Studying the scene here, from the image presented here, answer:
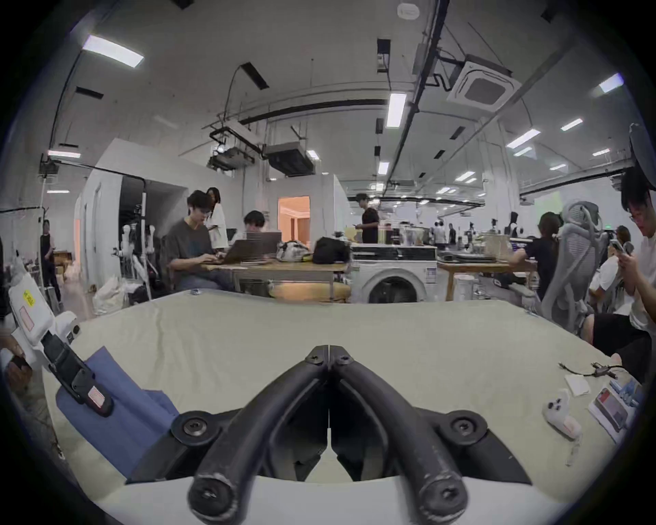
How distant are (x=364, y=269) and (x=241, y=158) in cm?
551.2

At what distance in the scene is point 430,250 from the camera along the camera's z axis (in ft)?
3.837

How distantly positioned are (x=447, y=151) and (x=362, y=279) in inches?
336.63

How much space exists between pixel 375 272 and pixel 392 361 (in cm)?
82.7

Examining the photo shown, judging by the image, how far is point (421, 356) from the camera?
1.473 feet

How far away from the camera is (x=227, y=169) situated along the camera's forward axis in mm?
5336

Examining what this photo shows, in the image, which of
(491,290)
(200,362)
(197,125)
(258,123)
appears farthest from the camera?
(258,123)

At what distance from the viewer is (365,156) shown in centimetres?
749.2

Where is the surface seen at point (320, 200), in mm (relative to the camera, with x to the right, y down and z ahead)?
(-234, -2004, 6079)

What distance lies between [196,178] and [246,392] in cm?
559.6

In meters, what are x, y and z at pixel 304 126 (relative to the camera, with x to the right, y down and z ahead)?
(-0.825, -4.750, 5.686)

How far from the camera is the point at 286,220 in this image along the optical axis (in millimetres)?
6393

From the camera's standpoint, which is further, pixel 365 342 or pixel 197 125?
pixel 197 125

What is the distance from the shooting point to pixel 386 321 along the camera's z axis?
71.8 centimetres

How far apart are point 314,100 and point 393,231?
4.975m

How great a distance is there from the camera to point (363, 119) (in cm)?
542.6

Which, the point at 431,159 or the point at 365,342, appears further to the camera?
the point at 431,159

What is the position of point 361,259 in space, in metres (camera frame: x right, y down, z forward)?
(0.221, -0.019, 1.248)

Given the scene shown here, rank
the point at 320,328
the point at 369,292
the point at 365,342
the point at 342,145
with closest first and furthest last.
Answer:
the point at 365,342 < the point at 320,328 < the point at 369,292 < the point at 342,145

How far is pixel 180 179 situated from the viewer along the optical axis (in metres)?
3.589

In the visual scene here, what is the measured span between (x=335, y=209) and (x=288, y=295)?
5140mm

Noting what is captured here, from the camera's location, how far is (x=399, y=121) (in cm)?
318.6
